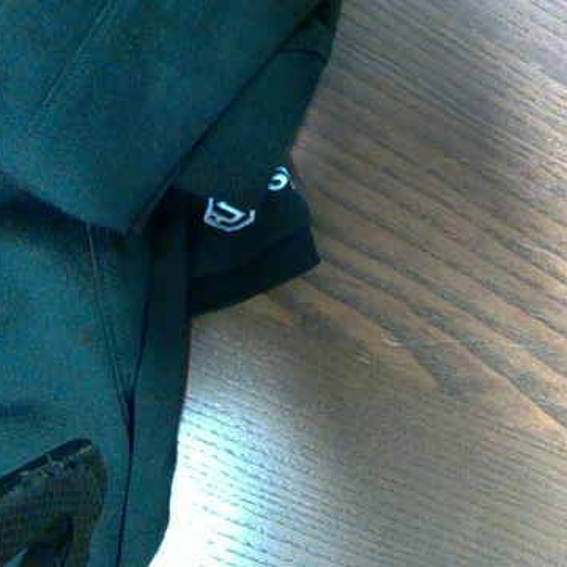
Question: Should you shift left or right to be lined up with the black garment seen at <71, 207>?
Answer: left

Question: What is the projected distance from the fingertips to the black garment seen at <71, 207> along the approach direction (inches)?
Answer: approximately 2.9 inches

